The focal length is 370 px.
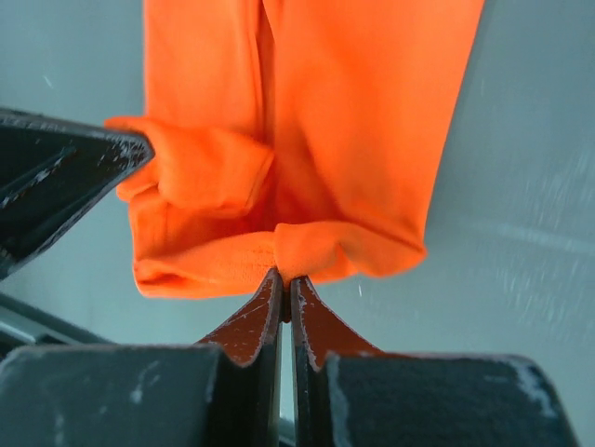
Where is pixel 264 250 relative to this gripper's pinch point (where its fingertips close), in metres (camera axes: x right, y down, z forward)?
(-0.010, -0.010, 0.001)

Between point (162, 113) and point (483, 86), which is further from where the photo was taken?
point (162, 113)

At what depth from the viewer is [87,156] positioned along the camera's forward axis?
0.542 ft

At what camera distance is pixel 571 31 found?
0.17 meters

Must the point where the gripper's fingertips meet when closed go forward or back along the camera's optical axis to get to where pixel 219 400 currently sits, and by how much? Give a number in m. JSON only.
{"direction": "back", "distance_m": 0.117}

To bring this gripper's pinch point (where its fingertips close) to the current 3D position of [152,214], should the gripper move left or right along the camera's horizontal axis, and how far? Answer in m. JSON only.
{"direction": "left", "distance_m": 0.071}

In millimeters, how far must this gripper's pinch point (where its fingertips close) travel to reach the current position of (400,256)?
79

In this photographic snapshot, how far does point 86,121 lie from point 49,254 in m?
0.14

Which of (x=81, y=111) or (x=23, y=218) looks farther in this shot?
(x=81, y=111)

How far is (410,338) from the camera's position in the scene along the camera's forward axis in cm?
23.3

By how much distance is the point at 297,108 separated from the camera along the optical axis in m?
0.20

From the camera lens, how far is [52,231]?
0.530ft

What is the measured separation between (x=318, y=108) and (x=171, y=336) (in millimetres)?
229

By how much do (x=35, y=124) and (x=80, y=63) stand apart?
179 mm

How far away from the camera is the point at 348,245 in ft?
0.55

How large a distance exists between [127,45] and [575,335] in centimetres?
34.6

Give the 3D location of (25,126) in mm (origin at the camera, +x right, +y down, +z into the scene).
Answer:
(-109, -40, 144)

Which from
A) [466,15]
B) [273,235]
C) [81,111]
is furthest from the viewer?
[81,111]

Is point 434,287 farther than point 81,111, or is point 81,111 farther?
point 81,111

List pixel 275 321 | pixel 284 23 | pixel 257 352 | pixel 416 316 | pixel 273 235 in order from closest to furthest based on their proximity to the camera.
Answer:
pixel 257 352 → pixel 275 321 → pixel 273 235 → pixel 284 23 → pixel 416 316

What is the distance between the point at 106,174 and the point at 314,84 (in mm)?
117

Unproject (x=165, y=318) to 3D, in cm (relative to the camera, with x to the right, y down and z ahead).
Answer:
(-11.3, 7.8, 31.1)

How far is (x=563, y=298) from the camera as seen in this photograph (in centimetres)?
19.5

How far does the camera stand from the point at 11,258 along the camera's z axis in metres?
0.15

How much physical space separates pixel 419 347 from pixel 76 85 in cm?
32.8

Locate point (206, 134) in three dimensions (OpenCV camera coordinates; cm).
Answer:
(-4.7, -4.7, 18.7)

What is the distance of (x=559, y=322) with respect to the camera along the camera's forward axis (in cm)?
19.9
